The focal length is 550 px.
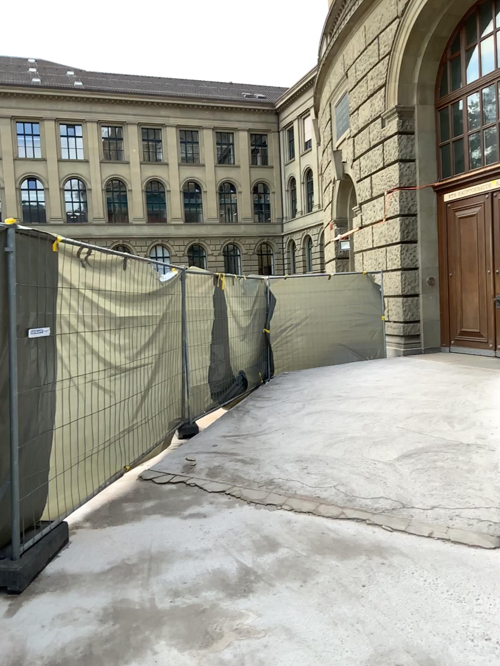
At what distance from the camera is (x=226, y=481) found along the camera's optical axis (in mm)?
4609

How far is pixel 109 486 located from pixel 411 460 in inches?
102

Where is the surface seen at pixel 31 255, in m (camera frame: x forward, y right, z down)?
(3.16, -1.25, -0.43)

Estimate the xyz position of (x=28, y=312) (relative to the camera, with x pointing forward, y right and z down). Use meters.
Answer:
(3.17, -1.27, -0.11)

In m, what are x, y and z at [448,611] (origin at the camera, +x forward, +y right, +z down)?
(2.67, 0.95, 1.35)

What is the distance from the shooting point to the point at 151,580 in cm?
305

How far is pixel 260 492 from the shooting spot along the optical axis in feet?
14.3

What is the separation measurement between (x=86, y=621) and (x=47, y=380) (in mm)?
1359

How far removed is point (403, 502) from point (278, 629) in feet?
5.77

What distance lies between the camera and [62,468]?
3676 mm

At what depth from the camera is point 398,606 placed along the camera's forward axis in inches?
107

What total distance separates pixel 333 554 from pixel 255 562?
48cm

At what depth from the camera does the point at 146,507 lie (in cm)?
415

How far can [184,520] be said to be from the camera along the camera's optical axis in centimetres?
388

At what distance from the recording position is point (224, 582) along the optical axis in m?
3.01

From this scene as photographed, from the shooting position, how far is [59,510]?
3.62 metres
